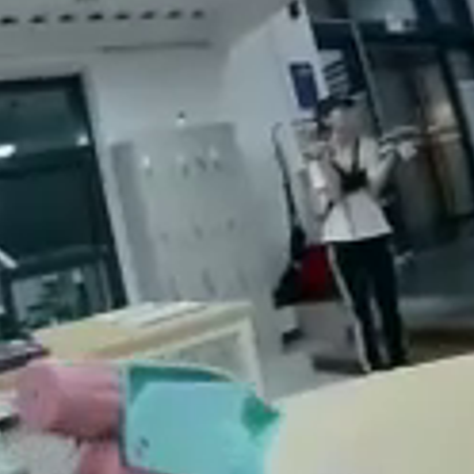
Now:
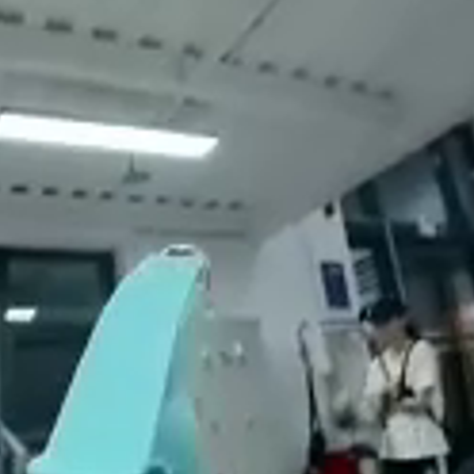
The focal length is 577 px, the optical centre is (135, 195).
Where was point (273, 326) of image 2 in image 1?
[247, 130]
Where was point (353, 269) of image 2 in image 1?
[323, 70]
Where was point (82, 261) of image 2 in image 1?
[50, 89]
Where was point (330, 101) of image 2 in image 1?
out of view
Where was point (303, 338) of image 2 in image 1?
[277, 139]
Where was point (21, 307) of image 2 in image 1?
out of view
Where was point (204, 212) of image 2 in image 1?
[167, 23]
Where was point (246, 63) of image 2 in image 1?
out of view
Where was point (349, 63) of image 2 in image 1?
out of view
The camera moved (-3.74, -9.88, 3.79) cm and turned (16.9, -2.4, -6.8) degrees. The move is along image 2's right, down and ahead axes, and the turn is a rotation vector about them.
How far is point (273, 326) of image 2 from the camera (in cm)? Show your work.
In image 1: (247, 130)
Lens distortion: small
Without the rotation = (247, 130) rotated by (-16.9, 2.4, 6.8) degrees = (271, 317)
Parallax in y = 317 - 326 = -9 px, too small to triangulate
Estimated depth: about 471.4 cm
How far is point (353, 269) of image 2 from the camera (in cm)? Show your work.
In image 1: (323, 70)
Lens distortion: too large to triangulate
Estimated depth: about 524.5 cm
